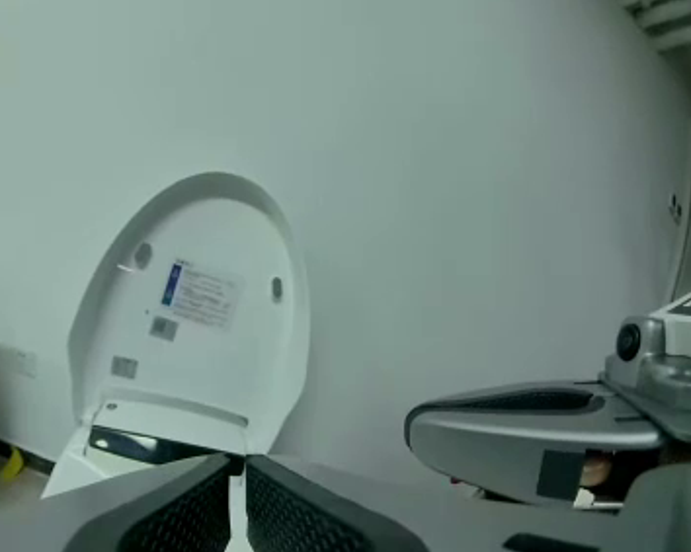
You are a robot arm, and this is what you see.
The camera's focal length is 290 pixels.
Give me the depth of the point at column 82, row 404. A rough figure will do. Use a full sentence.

Along the camera's viewing axis, the point at column 82, row 404 is 359 mm out.

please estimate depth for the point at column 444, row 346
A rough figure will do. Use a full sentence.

Measured from the camera, the point at column 444, row 346 is 812 mm away.

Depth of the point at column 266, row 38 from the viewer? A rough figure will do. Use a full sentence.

In this image, the depth of the point at column 266, row 38 is roughly 551 mm.

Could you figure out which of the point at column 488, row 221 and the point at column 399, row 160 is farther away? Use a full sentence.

Given the point at column 488, row 221 and the point at column 399, row 160, the farther one from the lens is the point at column 488, row 221.

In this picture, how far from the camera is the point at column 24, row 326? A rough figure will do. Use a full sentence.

In camera coordinates, the point at column 24, row 326 has a depth of 425 mm.

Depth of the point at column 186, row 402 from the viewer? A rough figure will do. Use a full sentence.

Along the camera's viewing axis, the point at column 186, row 402 is 471 mm out.

